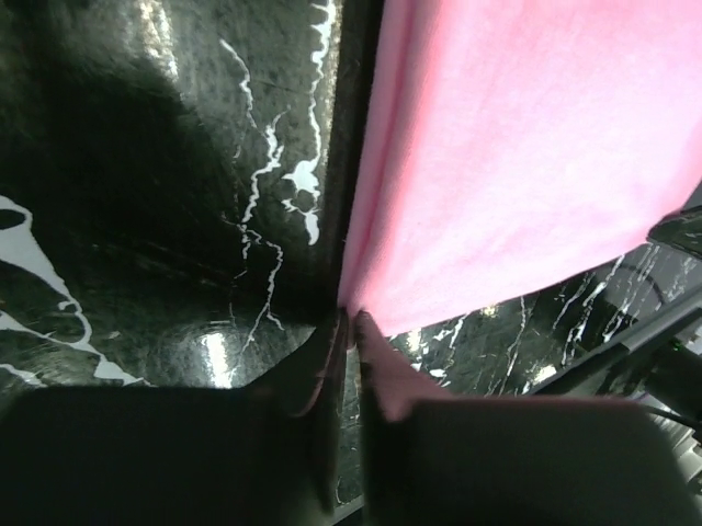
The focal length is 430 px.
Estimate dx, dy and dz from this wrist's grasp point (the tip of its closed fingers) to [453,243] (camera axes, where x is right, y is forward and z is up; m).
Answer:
(0.039, 0.009, 0.028)

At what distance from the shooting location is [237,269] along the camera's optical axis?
11.9 centimetres

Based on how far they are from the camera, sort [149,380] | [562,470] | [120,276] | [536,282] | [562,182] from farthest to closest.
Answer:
[536,282] > [562,182] > [149,380] > [120,276] > [562,470]

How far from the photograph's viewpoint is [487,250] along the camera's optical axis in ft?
0.571

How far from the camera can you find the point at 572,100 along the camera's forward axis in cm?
15.2

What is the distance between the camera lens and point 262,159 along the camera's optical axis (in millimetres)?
107

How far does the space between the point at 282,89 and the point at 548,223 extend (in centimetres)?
13.8

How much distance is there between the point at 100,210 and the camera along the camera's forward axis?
0.092 m

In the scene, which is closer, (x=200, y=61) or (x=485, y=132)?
(x=200, y=61)

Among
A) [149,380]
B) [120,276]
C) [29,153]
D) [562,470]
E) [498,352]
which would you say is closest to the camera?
[562,470]

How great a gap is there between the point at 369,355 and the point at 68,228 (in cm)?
7.1

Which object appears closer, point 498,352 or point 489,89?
point 489,89

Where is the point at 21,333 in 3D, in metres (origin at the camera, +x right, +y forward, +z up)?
(-0.075, 0.096, -0.015)

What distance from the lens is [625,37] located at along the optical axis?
149 millimetres

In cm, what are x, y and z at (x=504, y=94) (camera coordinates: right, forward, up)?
(4.7, 13.1, 5.3)

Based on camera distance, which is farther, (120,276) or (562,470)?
(120,276)

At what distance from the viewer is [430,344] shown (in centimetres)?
19.9

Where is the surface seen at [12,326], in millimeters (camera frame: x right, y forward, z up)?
(-75, 94, -13)

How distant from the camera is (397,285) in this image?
0.502 feet

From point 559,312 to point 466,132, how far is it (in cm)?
17.9

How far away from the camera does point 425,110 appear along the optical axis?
0.118m

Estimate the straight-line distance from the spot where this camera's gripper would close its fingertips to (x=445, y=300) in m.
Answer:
0.050

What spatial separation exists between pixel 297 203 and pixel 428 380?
0.060 metres

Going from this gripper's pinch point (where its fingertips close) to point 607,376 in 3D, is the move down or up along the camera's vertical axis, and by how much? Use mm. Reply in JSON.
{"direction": "down", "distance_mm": 85}

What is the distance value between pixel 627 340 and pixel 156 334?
0.428 meters

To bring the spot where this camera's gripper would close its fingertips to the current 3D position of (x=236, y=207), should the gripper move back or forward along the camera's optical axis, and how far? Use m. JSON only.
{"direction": "back", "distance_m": 0.040}

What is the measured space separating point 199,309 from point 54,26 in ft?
0.232
